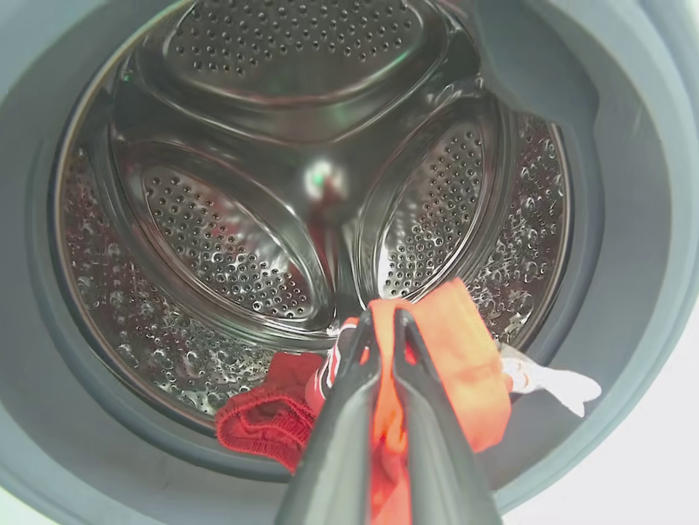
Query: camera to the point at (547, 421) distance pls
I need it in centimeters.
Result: 18.2
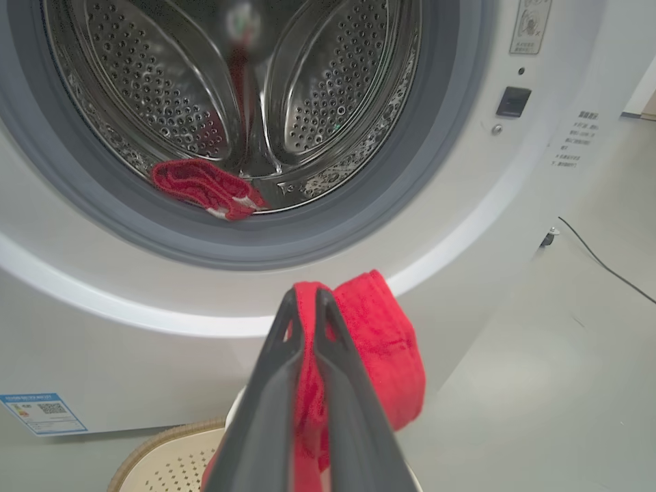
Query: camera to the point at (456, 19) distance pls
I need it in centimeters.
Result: 22.5
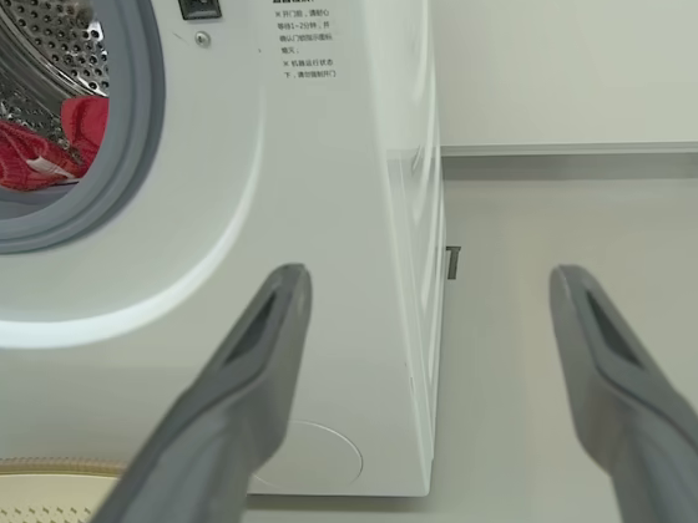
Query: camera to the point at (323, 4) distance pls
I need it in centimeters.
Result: 30.4
